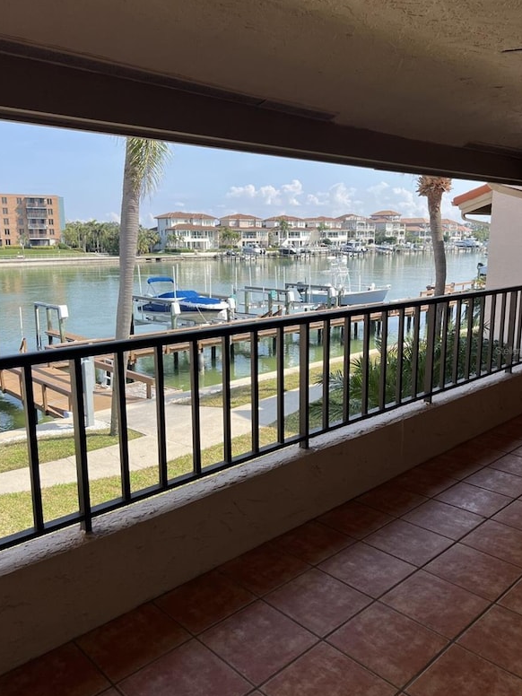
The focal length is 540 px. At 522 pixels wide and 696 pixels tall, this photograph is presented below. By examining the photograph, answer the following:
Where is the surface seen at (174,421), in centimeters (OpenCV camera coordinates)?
(-155, 133, 961)

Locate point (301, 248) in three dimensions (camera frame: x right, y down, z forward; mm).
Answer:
(2038, -4954, 26943)

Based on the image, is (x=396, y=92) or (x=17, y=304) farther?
(x=17, y=304)

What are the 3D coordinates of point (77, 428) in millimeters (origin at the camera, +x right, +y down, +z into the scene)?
(-647, 283, 1885)

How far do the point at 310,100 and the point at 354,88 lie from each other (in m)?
0.22

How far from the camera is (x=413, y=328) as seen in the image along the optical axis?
10.6 ft

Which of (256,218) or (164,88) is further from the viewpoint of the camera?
(256,218)

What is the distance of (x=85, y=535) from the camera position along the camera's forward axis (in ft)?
6.20

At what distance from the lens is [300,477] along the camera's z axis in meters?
2.59

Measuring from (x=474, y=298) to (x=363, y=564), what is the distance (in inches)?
81.2

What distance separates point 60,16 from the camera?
1.51m

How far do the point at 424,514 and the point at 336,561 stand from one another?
0.64 meters

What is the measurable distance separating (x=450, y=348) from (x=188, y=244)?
13.9 meters

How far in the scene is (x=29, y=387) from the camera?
5.61ft

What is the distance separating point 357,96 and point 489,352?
88.9 inches

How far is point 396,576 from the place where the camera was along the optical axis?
7.25 feet

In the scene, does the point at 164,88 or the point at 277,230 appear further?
the point at 277,230

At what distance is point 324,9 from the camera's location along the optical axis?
1.61 m

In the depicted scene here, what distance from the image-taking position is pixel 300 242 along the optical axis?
2657 centimetres

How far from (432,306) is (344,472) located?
4.15 feet

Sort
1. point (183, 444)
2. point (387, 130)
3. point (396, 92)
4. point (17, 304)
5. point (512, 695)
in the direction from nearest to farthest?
point (512, 695), point (396, 92), point (387, 130), point (183, 444), point (17, 304)

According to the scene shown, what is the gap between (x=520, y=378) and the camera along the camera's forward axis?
4.15m

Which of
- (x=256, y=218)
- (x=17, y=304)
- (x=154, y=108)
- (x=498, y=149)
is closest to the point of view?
(x=154, y=108)
